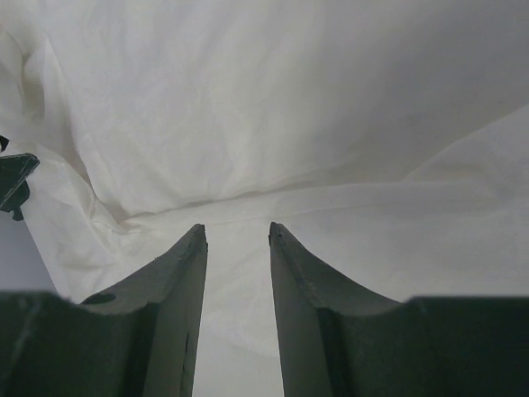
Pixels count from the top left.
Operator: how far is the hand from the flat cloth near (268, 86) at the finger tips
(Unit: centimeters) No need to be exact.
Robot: The flat cloth near (268, 86) sits 9 centimeters from the gripper's fingertips.
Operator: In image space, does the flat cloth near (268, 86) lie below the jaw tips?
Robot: No.
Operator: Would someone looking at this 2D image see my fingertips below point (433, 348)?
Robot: No.
